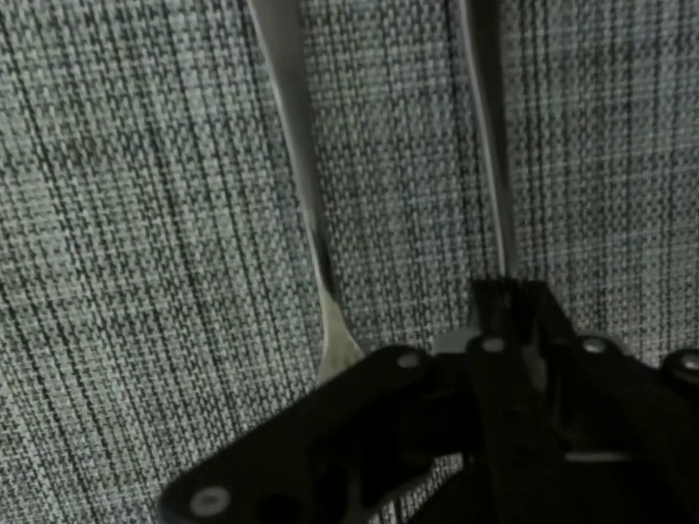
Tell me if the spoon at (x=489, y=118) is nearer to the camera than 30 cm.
yes
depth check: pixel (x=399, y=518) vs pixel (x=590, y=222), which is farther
pixel (x=590, y=222)
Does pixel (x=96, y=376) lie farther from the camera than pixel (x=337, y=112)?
yes
